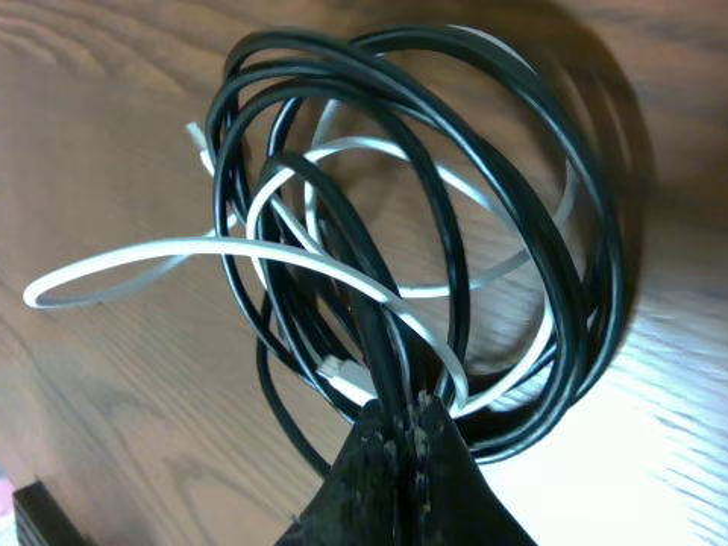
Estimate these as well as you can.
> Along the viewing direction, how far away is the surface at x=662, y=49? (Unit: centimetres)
10.6 cm
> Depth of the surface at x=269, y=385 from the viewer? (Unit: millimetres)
211 mm
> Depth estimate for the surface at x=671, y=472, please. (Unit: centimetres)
12.0 cm
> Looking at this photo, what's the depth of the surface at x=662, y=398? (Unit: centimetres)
11.9 cm
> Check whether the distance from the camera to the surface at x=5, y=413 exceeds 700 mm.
no
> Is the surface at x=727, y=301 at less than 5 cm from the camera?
no
